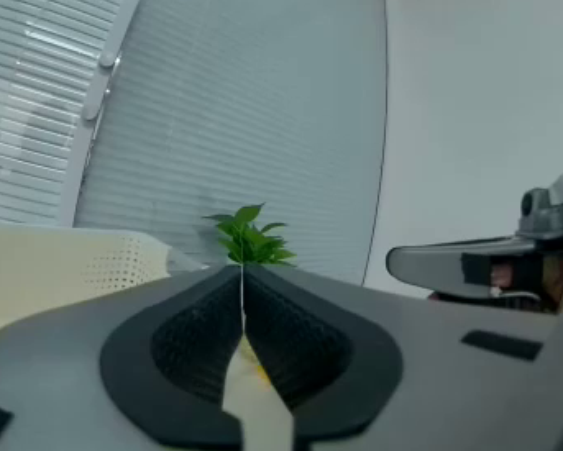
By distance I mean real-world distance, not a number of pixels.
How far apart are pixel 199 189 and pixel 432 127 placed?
3.594ft

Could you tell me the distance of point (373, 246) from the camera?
1.142 m

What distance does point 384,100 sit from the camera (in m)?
1.044

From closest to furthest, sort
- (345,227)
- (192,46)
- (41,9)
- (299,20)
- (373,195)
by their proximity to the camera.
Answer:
(41,9), (192,46), (299,20), (345,227), (373,195)

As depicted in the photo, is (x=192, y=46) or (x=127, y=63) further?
(x=192, y=46)

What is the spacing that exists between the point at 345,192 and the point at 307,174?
0.741 ft

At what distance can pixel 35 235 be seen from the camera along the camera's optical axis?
236mm

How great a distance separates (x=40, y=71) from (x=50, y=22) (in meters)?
0.103

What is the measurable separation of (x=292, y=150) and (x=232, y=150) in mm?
207

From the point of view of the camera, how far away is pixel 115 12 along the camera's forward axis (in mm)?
296

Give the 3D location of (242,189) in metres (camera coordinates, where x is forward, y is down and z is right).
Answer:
(0.615, -0.089, -0.098)

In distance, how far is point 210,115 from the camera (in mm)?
509

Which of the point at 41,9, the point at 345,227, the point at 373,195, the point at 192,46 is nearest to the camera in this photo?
the point at 41,9

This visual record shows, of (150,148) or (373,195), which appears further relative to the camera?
(373,195)

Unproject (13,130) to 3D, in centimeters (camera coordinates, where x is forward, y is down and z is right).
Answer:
(25.7, -12.8, -45.6)

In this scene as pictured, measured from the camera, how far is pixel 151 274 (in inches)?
13.55

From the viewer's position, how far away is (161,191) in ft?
1.575

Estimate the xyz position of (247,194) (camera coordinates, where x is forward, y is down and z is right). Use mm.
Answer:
(627, -78, -87)

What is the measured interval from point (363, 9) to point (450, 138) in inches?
28.71

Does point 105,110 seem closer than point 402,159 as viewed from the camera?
Yes

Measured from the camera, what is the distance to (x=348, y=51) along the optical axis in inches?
31.79

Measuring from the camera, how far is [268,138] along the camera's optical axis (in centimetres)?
63.3

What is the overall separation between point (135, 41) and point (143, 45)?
0.062 ft
